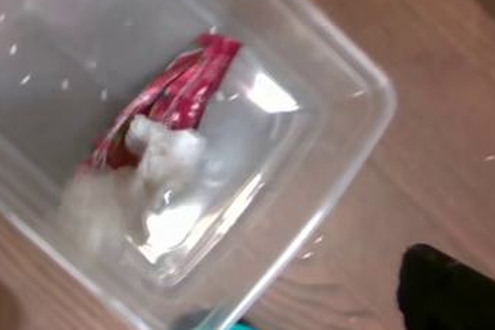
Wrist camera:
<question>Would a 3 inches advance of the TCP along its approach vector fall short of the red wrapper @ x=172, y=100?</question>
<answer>Yep</answer>
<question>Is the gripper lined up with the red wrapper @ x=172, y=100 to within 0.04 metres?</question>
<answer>Nope</answer>
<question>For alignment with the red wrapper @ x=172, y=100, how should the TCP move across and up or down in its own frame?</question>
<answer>Left: 0.4 inches / down: 2.4 inches</answer>
